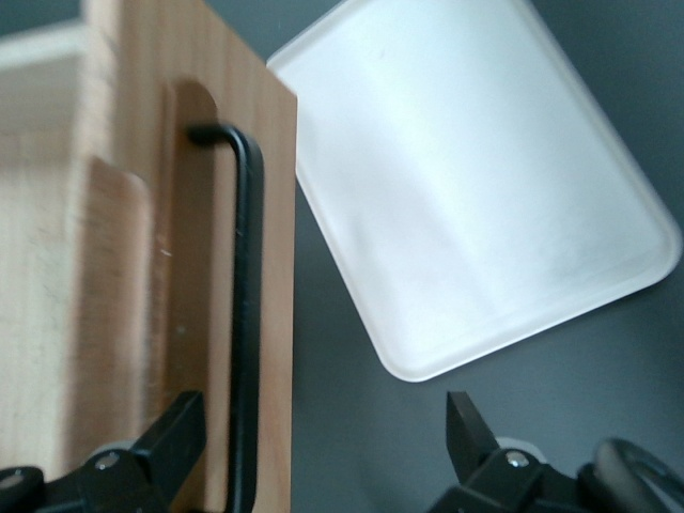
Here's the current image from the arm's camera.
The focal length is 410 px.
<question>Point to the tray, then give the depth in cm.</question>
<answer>(481,192), 39.6cm</answer>
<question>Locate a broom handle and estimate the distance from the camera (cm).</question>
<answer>not in frame</answer>
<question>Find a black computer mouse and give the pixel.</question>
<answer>no black computer mouse visible</answer>
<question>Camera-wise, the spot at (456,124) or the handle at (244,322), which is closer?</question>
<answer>the handle at (244,322)</answer>
